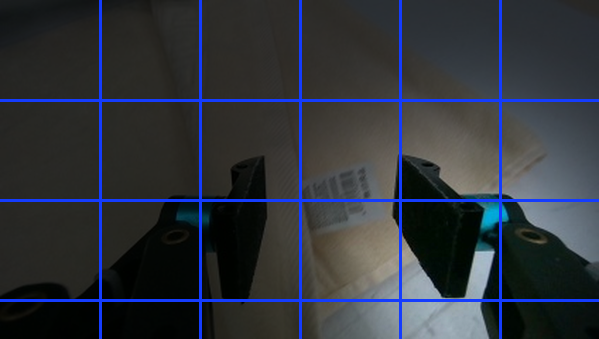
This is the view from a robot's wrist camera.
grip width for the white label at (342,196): 4.4 centimeters
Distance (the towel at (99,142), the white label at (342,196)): 17.8 centimeters
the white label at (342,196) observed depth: 17.6 centimeters
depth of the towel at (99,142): 22.0 centimeters
